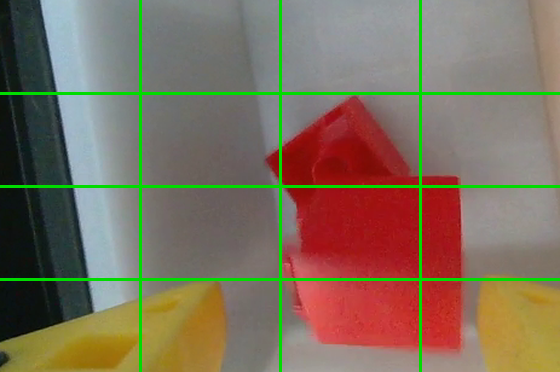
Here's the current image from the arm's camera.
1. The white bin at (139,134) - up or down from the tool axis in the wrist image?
up
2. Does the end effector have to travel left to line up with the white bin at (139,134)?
yes
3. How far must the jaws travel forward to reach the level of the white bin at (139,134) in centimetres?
3.3cm
